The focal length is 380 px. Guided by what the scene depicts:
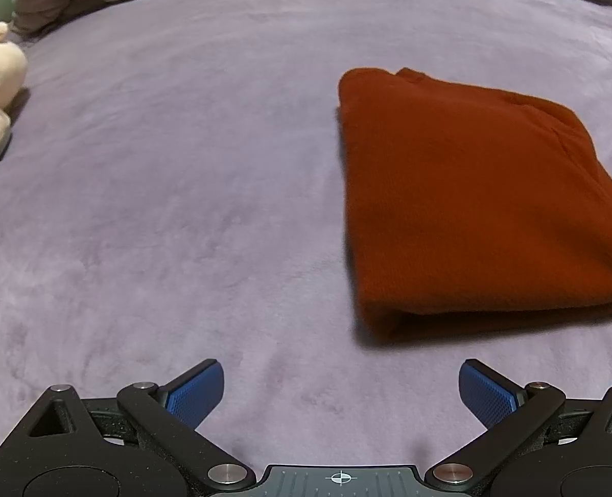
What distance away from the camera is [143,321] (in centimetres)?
26.5

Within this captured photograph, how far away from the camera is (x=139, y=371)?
243 millimetres

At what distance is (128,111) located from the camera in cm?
42.8

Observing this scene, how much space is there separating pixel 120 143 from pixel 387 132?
30.2 centimetres

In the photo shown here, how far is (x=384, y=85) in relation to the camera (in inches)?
12.24

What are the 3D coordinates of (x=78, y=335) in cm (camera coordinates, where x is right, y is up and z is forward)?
(-18.4, -6.6, 26.4)

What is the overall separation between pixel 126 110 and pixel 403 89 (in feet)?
1.110

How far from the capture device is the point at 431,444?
193mm

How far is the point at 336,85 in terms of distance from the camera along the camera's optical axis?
15.49 inches

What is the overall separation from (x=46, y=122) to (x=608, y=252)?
2.252 feet

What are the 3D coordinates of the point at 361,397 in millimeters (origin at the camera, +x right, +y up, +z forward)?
(33, -89, 216)

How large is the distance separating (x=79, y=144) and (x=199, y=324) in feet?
1.046

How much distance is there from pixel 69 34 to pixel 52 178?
606mm

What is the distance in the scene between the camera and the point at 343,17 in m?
0.499

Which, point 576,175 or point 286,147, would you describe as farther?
point 286,147

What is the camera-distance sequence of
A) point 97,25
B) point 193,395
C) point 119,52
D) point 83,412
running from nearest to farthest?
point 83,412 < point 193,395 < point 119,52 < point 97,25

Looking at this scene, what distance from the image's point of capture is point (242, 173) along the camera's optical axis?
0.334 m

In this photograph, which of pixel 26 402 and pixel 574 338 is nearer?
pixel 574 338

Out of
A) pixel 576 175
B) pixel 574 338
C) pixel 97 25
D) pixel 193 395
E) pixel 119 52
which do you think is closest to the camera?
pixel 193 395

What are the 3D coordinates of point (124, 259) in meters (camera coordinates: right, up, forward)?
(-0.154, -0.007, 0.300)

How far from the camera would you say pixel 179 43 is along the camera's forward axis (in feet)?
1.701

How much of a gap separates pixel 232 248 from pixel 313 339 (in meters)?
0.098

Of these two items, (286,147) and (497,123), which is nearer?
(497,123)
